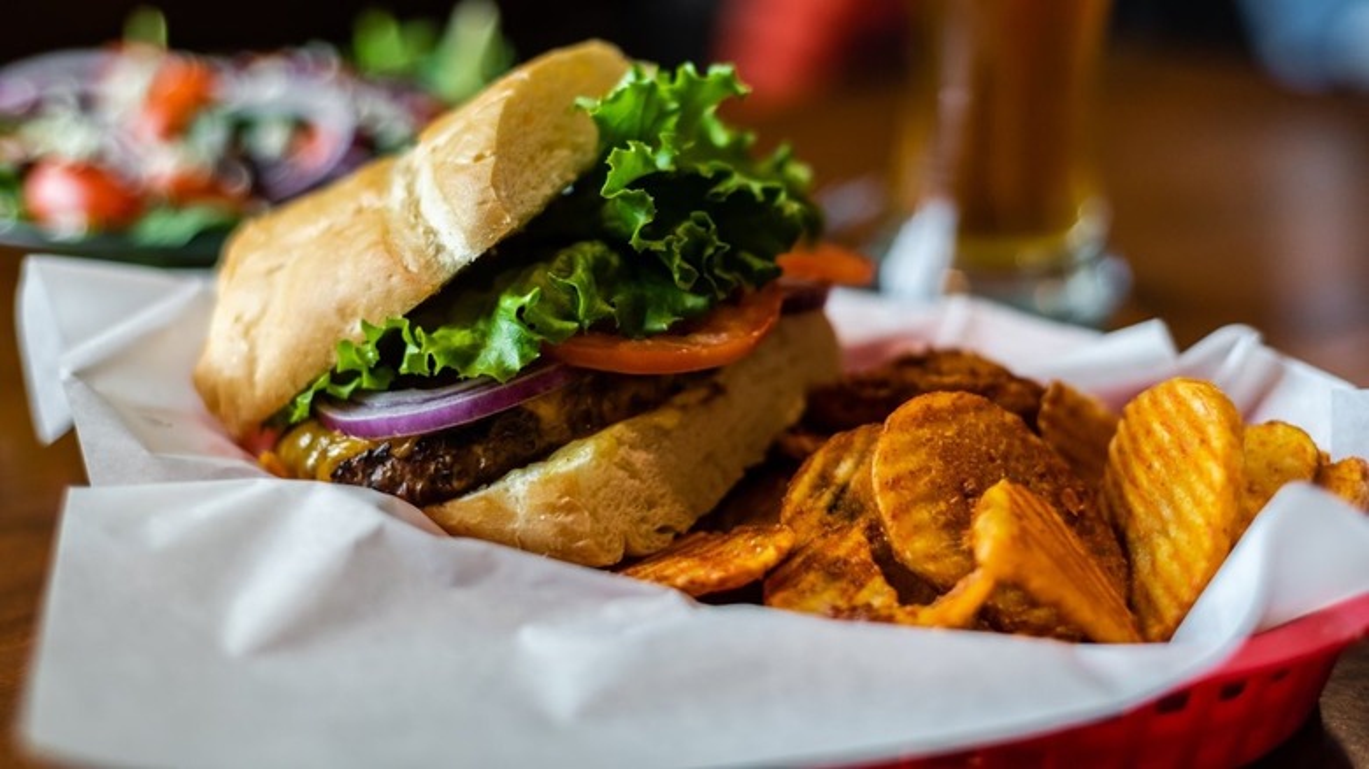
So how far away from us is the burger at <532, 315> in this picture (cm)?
41.4 centimeters

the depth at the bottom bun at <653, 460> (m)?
0.428 meters

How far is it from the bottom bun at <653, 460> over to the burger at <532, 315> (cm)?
3.9 centimeters

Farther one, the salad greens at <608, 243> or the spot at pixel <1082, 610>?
the salad greens at <608, 243>

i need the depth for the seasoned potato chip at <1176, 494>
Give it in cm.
39.9 centimeters

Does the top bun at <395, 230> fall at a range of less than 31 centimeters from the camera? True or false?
false

